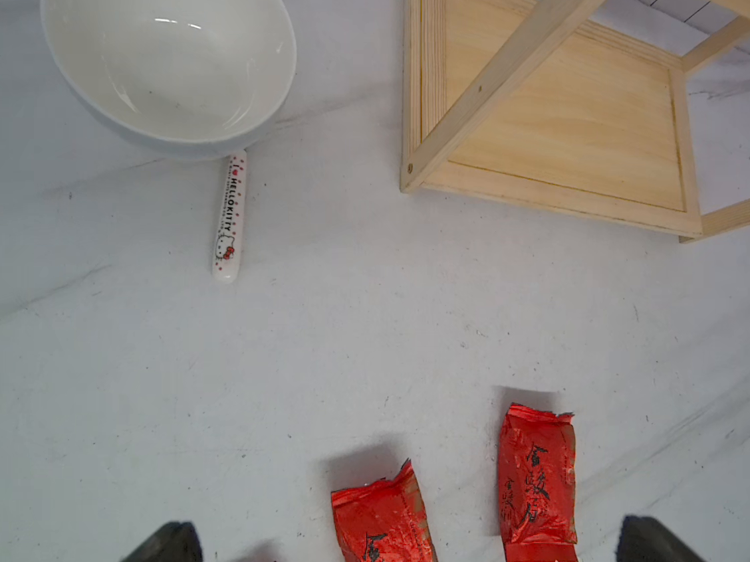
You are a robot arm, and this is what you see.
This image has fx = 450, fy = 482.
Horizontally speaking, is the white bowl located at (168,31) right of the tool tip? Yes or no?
No.

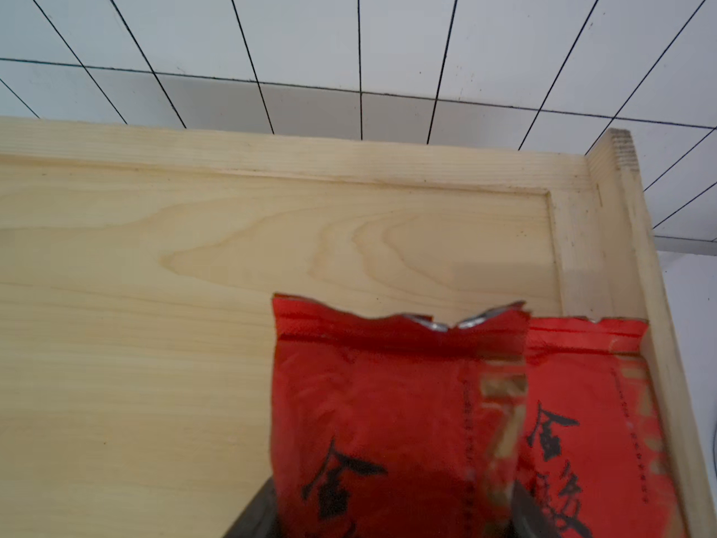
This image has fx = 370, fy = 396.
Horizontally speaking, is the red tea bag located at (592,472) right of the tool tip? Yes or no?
Yes.

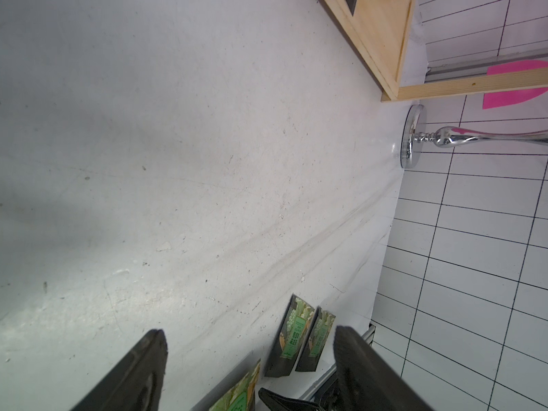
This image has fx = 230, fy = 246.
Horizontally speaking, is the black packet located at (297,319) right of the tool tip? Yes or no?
Yes.

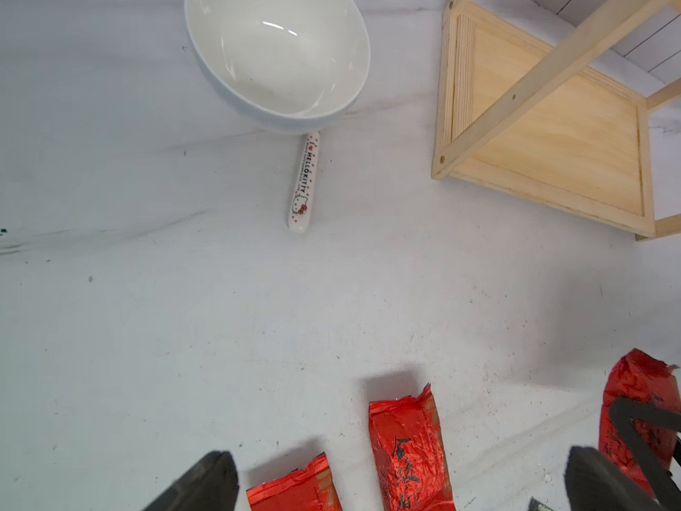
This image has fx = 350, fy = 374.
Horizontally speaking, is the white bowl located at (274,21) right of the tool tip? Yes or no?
No.

